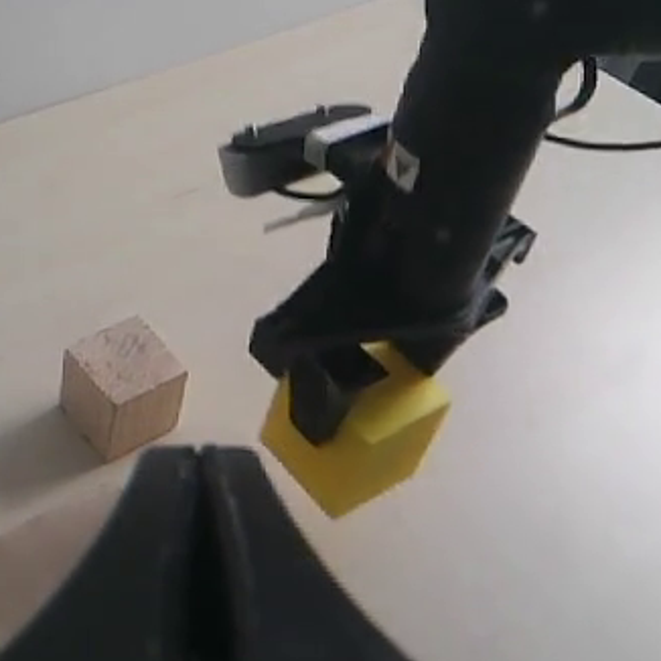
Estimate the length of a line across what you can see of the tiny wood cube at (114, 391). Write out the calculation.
Actual size ≈ 7.0 cm
Endpoints: (69, 415), (177, 358)
Apparent size = √((177 - 69)² + (415 - 358)²) = 122 px
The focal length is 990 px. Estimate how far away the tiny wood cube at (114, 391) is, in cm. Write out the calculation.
Distance = focal length × actual size / apparent size = 990 × 7.0 / 122 = 56.8 cm
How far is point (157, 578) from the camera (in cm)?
8.6
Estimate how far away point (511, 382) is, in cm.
64.4
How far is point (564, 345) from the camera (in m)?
0.677
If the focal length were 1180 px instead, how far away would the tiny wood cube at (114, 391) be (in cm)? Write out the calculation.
Distance = focal length × actual size / apparent size = 1180 × 7.0 / 122 = 67.7 cm
